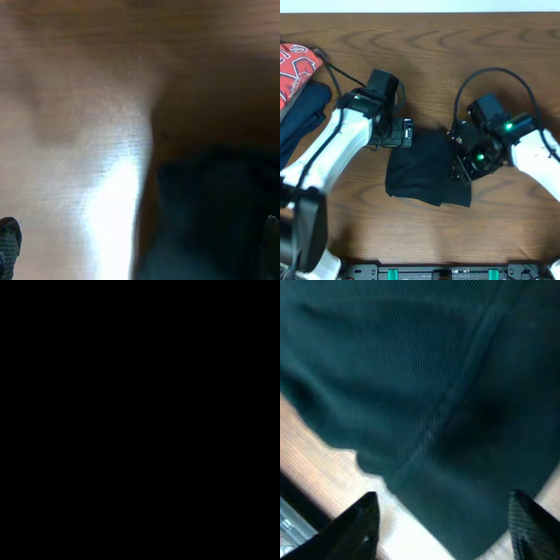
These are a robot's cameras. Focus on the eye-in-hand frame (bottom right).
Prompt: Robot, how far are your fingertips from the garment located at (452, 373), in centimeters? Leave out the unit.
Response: 9.3

